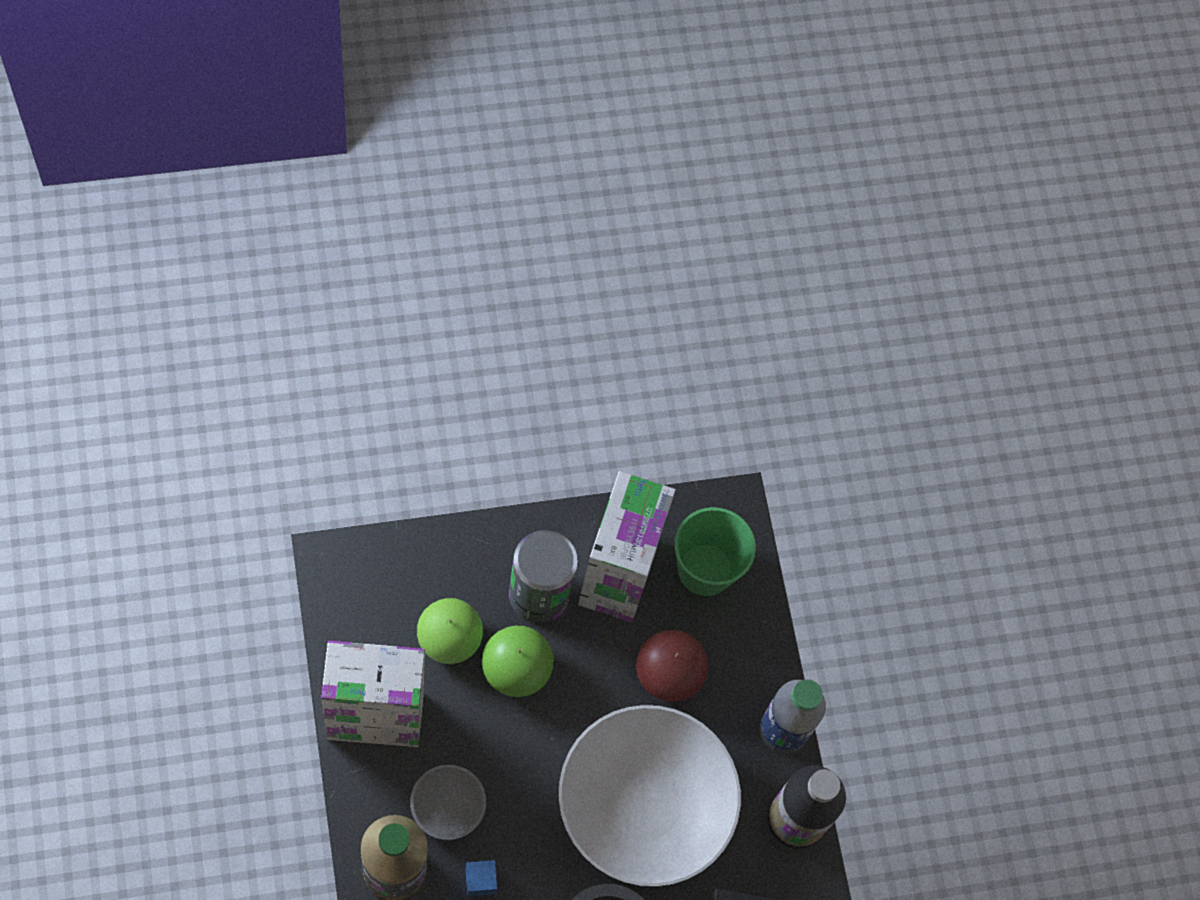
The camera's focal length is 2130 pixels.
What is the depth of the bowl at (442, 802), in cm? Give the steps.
Actual size ≈ 7.8 cm
Edge pixels: (410, 802), (485, 802)
Apparent size = 485 − 410 = 75 px
Depth = focal length × actual size / apparent size = 2130 × 7.8 / 75 = 221.5 cm
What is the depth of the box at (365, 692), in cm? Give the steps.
Actual size ≈ 9.9 cm
Edge pixels: (322, 689), (422, 698)
Apparent size = √((422 − 322)² + (698 − 689)²) = 100 px
Depth = focal length × actual size / apparent size = 2130 × 9.9 / 100 = 210.9 cm
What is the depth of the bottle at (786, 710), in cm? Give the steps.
Actual size ≈ 5.1 cm
Edge pixels: (772, 701), (814, 729)
Apparent size = √((814 − 772)² + (729 − 701)²) = 50 px
Depth = focal length × actual size / apparent size = 2130 × 5.1 / 50 = 217.3 cm
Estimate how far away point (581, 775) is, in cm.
223.1
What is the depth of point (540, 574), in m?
2.20
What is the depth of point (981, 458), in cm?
321.2
